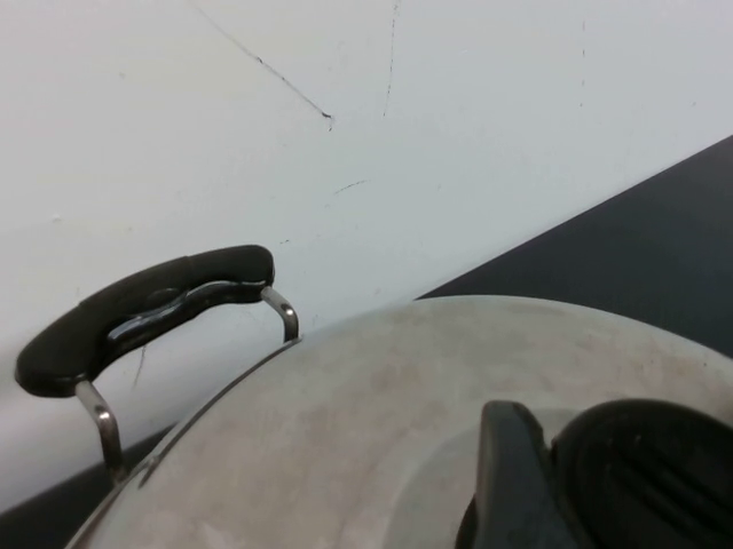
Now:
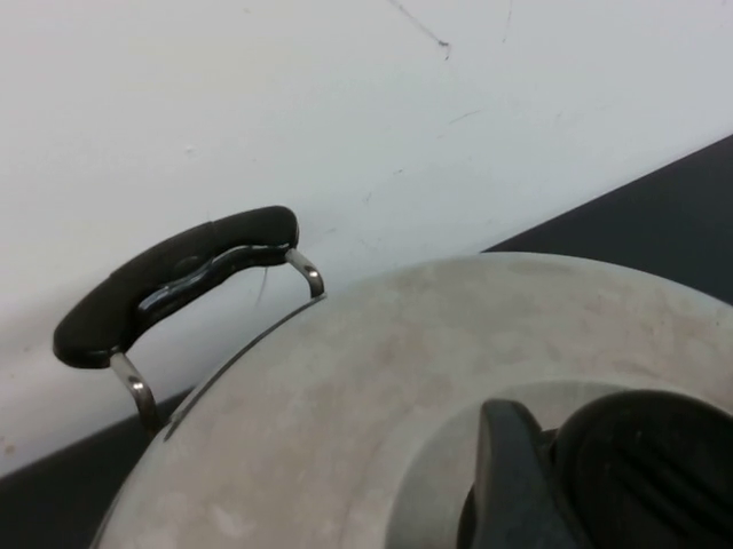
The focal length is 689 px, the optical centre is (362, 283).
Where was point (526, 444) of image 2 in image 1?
on the gripper
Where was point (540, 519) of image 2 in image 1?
on the gripper
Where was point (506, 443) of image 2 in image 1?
on the gripper
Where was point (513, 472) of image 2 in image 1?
on the gripper
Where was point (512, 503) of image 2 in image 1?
on the gripper
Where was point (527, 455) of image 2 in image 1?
on the gripper
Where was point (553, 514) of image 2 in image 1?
on the gripper
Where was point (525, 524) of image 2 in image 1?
on the gripper
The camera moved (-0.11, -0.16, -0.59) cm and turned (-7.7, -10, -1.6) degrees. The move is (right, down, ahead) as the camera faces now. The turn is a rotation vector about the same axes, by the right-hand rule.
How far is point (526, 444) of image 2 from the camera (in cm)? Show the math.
Same point in image 1: it moves with the camera, so can't triangulate
Estimated depth ≈ 9.5 cm
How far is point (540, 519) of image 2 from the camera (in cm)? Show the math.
Same point in image 1: it moves with the camera, so can't triangulate
Estimated depth ≈ 7.7 cm
